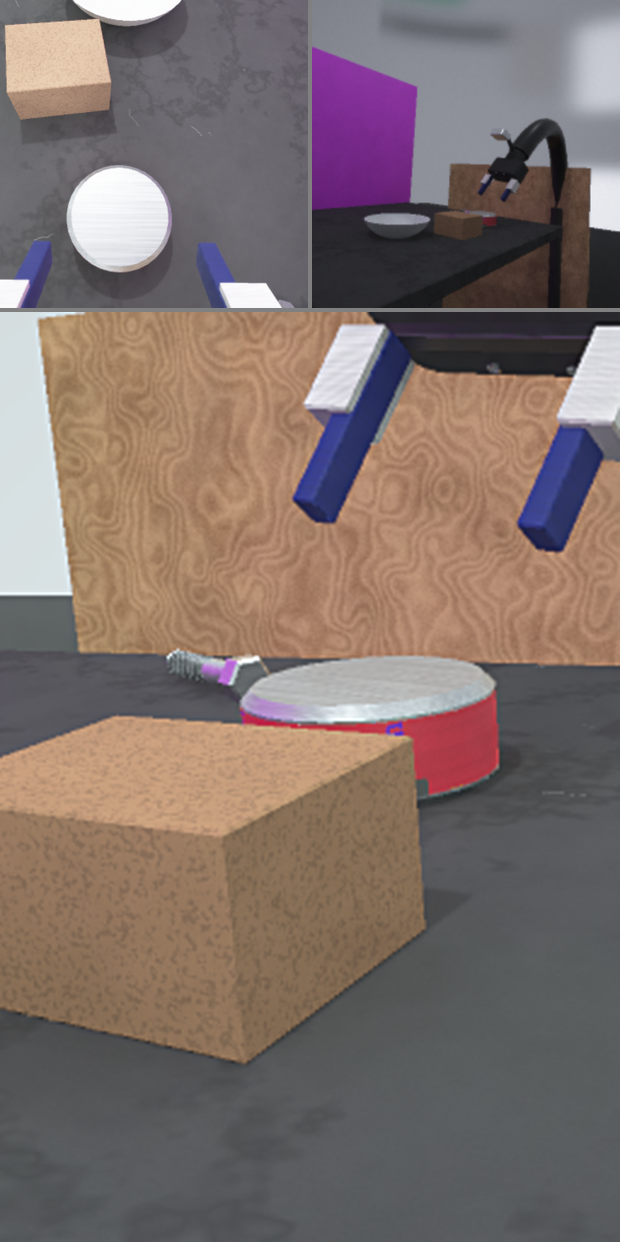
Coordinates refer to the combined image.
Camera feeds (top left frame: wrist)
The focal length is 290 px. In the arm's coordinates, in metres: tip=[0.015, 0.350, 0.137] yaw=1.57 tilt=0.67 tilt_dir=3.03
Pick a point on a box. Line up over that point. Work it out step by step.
Box: pixel (56, 68)
Going straight down, the gripper lands at: (118, 256)
Offset right in the image ≈ -0.059 m
Offset up in the image ≈ 0.157 m
Image right, in the arm's axes = (cos(yaw), sin(yaw)) = (cos(1.57), sin(1.57)) = (0.001, 1.000)
Image up, in the arm's axes = (-sin(yaw), cos(yaw)) = (-1.000, 0.001)
Move = offset right × image right + offset up × image up = -0.059 × (0.001, 1.000) + 0.157 × (-1.000, 0.001) = (-0.157, -0.059) m
Target = tip + move = (0.015, 0.350) + (-0.157, -0.059) = (-0.142, 0.291) m
Length of the move = √((-0.157)² + (-0.059)²) = 0.168 m
Lined up to begin with (within 0.02 m)? 0.168 ≥ 0.02, so no
